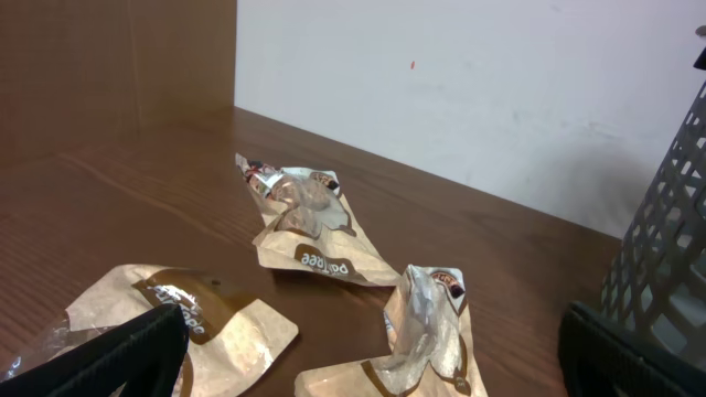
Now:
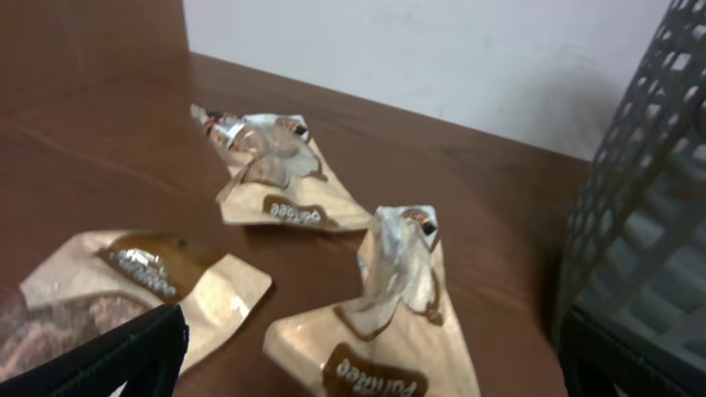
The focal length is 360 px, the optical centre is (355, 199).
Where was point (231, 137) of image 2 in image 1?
[268, 186]
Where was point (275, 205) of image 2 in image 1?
[306, 255]
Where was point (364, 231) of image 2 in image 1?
[392, 288]
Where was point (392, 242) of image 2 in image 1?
[421, 300]
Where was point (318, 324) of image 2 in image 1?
[345, 379]
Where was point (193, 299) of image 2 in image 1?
[220, 340]
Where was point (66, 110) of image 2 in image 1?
[120, 150]
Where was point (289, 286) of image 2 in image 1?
[315, 337]
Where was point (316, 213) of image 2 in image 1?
[343, 266]
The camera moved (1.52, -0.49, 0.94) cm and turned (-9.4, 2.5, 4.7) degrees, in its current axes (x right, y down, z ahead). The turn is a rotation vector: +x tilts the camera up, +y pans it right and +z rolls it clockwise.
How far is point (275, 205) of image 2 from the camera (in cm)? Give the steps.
In image 1: (306, 255)
Lens distortion: small
Without the rotation = (306, 255) rotated by (9.4, -2.5, -4.7) degrees = (293, 200)
Disparity in x = 293 - 275 = 18 px
Pixels from centre = 293 - 355 = -62 px
Depth = (focal length * move right - pixels from centre * move ahead) / disparity = (360 * 1.52 - (-62) * 0.94) / 18 = (547.2 - (-58.28)) / 18 = 605.48 / 18 = 33.6 cm
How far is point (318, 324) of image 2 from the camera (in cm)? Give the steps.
In image 1: (345, 379)
Lens distortion: small
Without the rotation = (345, 379) rotated by (9.4, -2.5, -4.7) degrees = (342, 311)
Disparity in x = 342 - 318 = 24 px
Pixels from centre = 342 - 355 = -13 px
Depth = (focal length * move right - pixels from centre * move ahead) / disparity = (360 * 1.52 - (-13) * 0.94) / 24 = (547.2 - (-12.22)) / 24 = 559.42 / 24 = 23.3 cm
